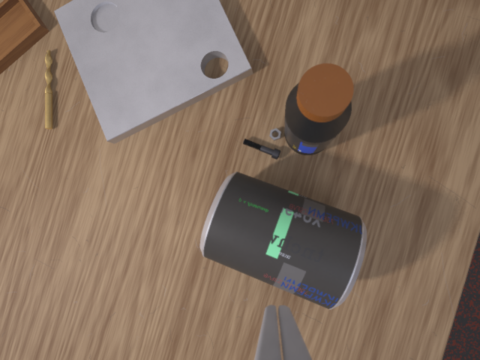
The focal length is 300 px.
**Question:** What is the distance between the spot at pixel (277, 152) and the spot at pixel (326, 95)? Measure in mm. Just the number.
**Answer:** 109

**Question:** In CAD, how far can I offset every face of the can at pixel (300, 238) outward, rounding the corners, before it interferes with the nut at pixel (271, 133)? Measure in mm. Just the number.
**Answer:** 46

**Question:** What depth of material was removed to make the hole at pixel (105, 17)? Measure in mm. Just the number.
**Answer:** 4

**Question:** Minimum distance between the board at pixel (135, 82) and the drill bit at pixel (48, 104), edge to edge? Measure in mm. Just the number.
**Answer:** 24

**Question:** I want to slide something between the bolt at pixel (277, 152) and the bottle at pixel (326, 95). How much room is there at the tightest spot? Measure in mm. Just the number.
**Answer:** 9

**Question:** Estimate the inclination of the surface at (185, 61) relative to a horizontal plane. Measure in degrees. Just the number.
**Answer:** 0

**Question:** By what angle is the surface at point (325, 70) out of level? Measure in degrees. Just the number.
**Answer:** 0

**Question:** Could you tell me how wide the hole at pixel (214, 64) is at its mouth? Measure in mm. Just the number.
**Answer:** 26

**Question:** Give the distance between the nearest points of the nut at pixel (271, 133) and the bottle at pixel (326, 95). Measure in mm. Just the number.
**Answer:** 3

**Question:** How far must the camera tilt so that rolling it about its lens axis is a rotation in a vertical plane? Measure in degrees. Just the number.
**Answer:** 82

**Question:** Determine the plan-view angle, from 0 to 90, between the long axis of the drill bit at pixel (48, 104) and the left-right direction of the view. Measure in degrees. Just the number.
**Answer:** 88

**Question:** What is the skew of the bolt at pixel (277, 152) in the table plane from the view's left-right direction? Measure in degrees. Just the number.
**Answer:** 23

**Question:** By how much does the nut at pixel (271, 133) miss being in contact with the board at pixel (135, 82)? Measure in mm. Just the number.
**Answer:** 58

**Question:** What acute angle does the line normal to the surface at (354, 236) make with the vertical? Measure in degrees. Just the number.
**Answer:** 37

